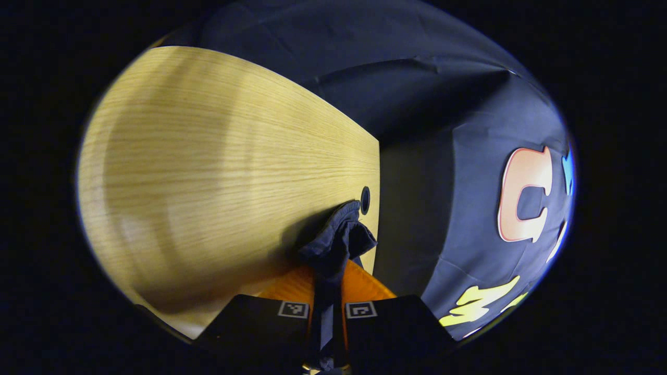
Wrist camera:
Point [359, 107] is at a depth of 16.7 inches.
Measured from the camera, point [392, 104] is 14.8 inches away.
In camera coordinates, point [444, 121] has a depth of 12.0 inches.
